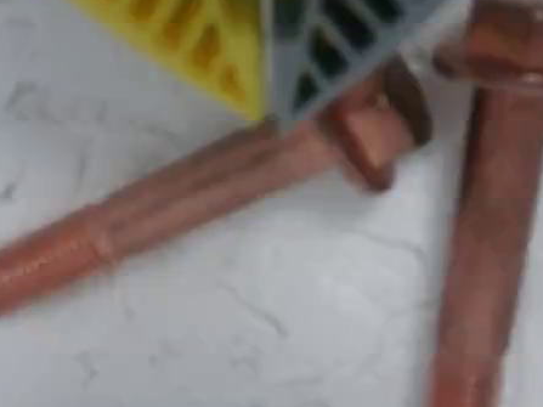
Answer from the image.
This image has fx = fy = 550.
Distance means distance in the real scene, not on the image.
Q1. What is the Euclidean distance between the spot at (x=385, y=264) and the spot at (x=34, y=191)?
A1. ~9.0 centimetres

Q2. Depth reading at the spot at (x=384, y=252)?
A2. ~13.4 centimetres

Q3. What's the distance from my viewpoint to the spot at (x=385, y=264)?
A3. ~13.4 centimetres

Q4. Give me the depth of the spot at (x=30, y=214).
A4. ~14.0 centimetres

Q5. Give me the depth of the spot at (x=34, y=191).
A5. ~13.9 centimetres

